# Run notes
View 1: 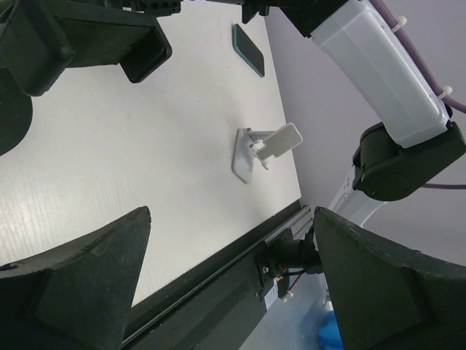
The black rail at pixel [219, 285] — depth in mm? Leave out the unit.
468
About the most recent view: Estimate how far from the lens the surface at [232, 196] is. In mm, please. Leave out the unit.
548
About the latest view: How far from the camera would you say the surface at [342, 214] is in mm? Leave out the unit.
447
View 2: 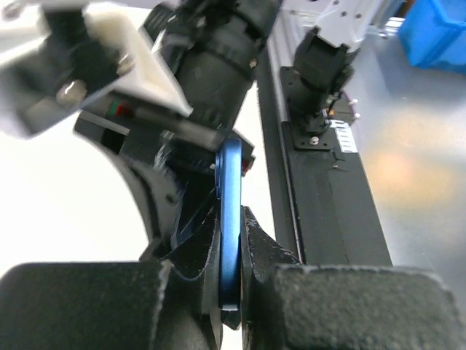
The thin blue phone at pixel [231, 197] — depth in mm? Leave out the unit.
119
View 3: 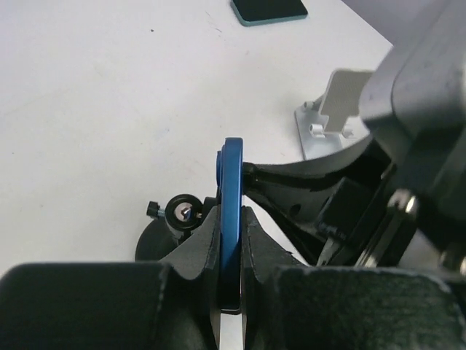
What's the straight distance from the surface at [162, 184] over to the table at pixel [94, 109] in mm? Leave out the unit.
143
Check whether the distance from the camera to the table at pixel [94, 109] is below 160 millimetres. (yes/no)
No.
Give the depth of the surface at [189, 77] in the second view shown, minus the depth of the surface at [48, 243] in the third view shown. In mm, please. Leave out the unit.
-178
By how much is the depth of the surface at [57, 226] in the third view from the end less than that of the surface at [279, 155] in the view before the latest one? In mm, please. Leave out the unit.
205
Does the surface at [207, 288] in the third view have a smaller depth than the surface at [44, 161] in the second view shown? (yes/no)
Yes.
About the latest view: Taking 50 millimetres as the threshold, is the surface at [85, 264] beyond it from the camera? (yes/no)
No.
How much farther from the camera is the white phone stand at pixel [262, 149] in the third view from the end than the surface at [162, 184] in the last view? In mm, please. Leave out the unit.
200
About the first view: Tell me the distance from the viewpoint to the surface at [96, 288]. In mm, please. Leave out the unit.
91
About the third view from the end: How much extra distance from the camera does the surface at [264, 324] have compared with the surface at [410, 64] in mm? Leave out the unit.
283
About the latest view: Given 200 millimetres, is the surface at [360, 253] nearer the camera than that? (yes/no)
Yes.
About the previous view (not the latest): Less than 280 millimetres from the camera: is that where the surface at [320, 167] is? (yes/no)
No.
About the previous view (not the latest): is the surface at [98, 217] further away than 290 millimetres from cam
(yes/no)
Yes.
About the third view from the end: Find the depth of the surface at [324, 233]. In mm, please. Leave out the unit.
130
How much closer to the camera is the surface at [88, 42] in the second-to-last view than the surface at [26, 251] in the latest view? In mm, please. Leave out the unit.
242
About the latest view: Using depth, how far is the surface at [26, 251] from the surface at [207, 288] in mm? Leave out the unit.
348
